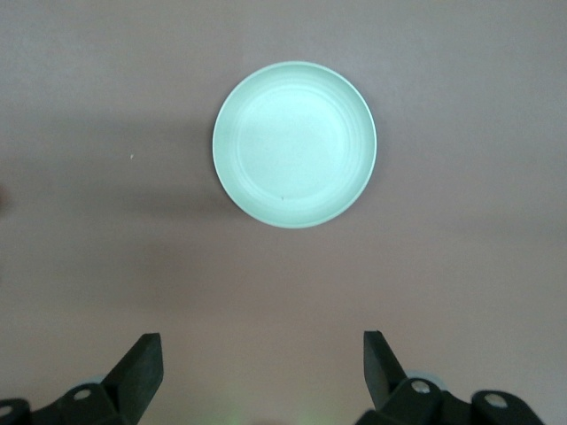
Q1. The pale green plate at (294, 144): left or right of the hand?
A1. right

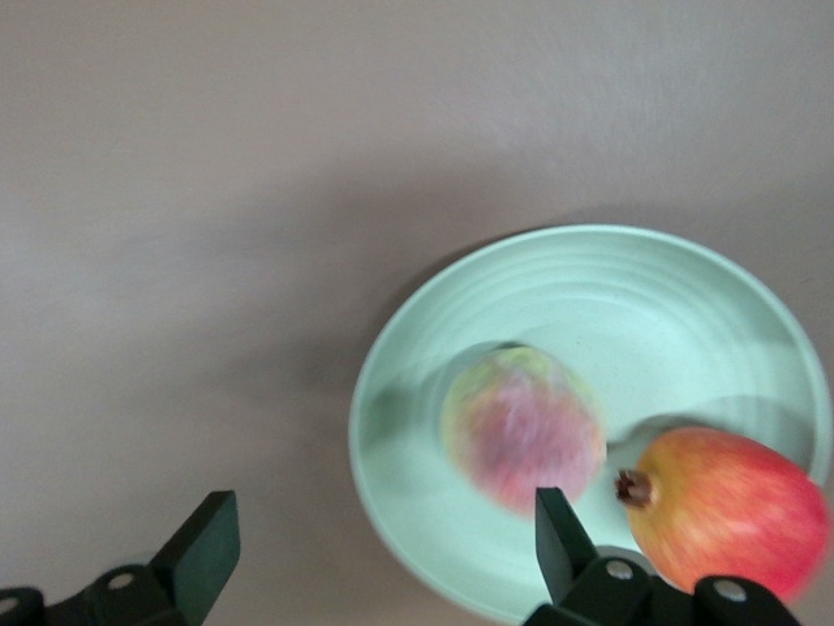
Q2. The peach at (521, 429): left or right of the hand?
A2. right

